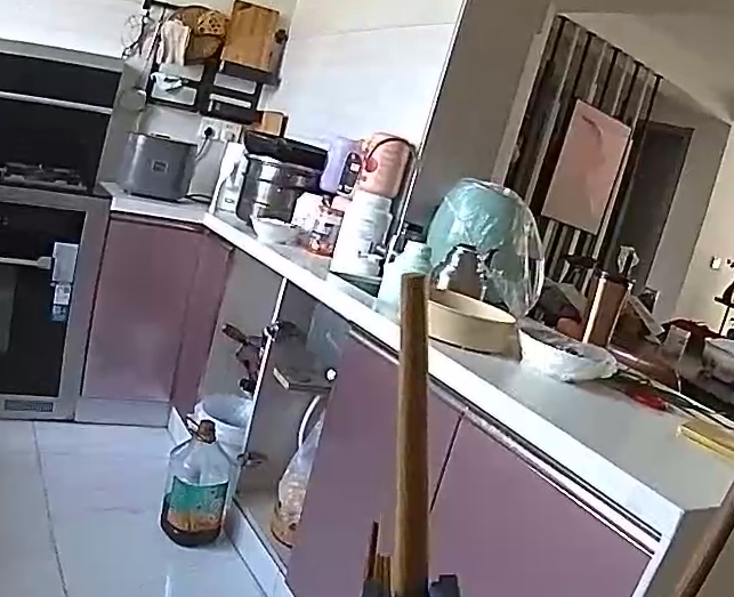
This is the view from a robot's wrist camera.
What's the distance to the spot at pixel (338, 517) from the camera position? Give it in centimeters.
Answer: 133.8 cm or so.
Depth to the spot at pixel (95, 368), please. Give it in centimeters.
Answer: The depth is 222.3 cm.
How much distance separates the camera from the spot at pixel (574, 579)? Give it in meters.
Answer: It's 0.797 m away.
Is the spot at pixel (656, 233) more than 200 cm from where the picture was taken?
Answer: yes
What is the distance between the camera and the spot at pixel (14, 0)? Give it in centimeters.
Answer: 217.7 cm or so.
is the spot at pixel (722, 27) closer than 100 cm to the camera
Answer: no
